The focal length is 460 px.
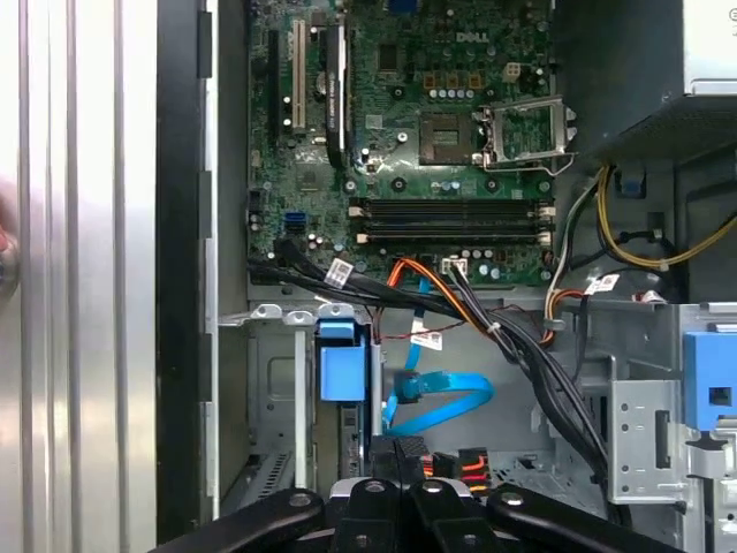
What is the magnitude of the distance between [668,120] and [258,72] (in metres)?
0.292

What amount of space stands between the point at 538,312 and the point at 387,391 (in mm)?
145

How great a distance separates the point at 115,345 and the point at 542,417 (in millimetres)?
345

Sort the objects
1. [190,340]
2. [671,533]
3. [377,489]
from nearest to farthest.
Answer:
[377,489], [190,340], [671,533]

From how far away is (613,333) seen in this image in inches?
11.09

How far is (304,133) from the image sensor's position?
0.365m

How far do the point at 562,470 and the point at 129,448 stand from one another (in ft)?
1.161

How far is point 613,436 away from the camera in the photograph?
0.728 ft

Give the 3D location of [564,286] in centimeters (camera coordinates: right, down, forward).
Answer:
(16.4, 0.4, 37.5)

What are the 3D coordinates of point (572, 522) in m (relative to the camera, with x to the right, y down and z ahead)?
(0.046, 0.053, 0.100)

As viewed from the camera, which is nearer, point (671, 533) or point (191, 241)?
point (191, 241)

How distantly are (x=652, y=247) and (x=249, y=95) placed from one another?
1.165ft

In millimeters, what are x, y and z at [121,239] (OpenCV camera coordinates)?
(-206, -36, 383)

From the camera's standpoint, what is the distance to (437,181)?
36.8 centimetres

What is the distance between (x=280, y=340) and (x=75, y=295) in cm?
17.8

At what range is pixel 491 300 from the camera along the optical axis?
377 millimetres

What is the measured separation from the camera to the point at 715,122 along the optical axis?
267mm

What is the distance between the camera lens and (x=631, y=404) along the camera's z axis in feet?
0.728

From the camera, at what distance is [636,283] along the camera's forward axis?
357 millimetres

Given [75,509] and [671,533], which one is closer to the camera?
[671,533]

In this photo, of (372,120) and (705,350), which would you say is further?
(372,120)

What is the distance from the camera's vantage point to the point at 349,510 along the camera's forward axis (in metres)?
0.103

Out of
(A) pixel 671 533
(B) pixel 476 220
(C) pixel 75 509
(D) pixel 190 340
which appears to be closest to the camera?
(D) pixel 190 340
